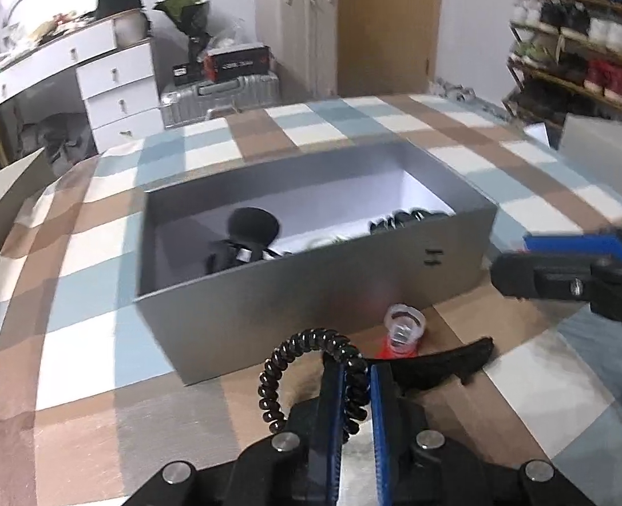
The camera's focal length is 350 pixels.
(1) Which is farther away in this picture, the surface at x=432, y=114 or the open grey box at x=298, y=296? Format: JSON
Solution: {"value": "surface at x=432, y=114"}
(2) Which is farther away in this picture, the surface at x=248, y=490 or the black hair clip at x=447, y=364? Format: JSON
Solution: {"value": "black hair clip at x=447, y=364"}
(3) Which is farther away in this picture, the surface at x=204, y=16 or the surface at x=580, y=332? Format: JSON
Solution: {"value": "surface at x=204, y=16"}
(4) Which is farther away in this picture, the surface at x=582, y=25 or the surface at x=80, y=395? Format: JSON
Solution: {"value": "surface at x=582, y=25"}
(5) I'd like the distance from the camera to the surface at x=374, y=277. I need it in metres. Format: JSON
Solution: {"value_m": 0.165}
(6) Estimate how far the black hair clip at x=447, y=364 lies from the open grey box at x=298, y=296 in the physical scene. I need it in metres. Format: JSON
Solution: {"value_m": 0.079}
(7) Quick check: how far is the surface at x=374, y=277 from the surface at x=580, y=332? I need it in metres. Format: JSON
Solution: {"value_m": 0.145}
